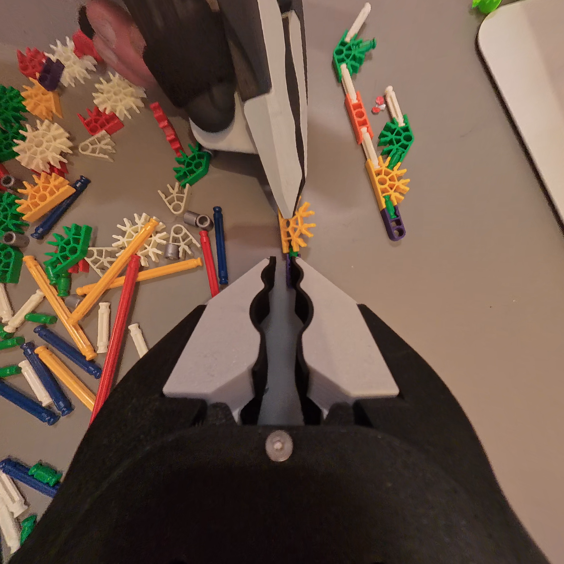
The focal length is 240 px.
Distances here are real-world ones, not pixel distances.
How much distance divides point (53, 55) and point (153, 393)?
0.29m

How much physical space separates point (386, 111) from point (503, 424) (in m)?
0.23

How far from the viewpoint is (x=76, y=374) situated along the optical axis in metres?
0.16

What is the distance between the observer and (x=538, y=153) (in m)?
0.17

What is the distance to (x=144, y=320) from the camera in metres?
0.16

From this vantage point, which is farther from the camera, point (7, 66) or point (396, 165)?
point (7, 66)

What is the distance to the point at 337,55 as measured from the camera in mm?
184

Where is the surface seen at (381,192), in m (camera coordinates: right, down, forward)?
(0.071, -0.064, 0.170)

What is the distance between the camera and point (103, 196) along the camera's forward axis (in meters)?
0.17

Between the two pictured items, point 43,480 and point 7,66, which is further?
point 7,66

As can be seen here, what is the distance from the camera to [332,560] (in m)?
0.04

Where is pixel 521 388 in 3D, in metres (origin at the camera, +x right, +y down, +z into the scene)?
(0.153, 0.068, 0.151)

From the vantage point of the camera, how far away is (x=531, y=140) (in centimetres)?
16.9

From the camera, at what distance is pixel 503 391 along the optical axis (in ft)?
0.50

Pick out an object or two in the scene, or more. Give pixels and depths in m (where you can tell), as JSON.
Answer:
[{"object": "yellow connector", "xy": [297, 227], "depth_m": 0.156}, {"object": "white board", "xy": [525, 100], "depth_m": 0.172}, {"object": "short green rod", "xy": [293, 252]}, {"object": "purple connector", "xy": [288, 271]}]

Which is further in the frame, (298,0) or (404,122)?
(404,122)

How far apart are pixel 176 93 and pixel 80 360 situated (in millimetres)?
168

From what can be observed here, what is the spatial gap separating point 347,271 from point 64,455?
0.721ft
